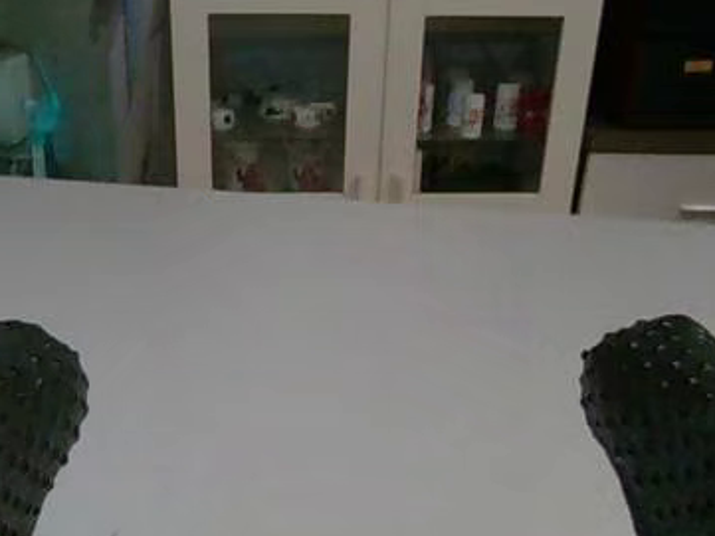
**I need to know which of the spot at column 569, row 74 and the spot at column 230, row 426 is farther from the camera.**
spot at column 569, row 74

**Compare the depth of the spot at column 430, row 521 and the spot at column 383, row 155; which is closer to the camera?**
spot at column 430, row 521

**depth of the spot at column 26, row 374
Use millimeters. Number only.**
86

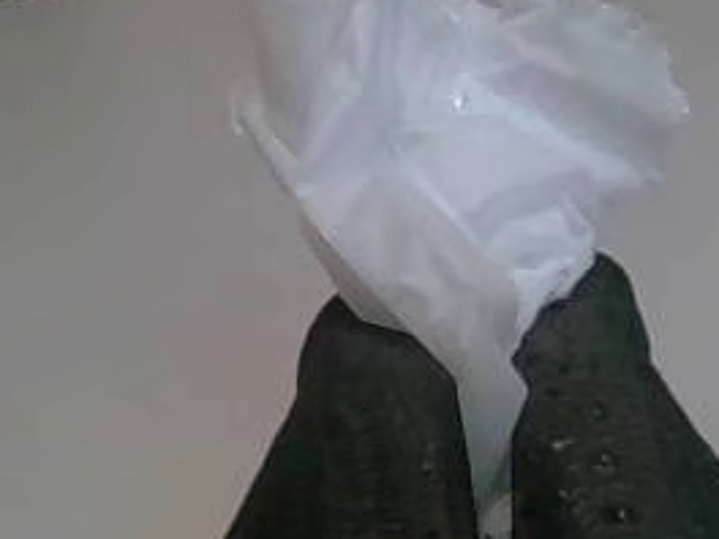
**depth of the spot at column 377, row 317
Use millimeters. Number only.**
80

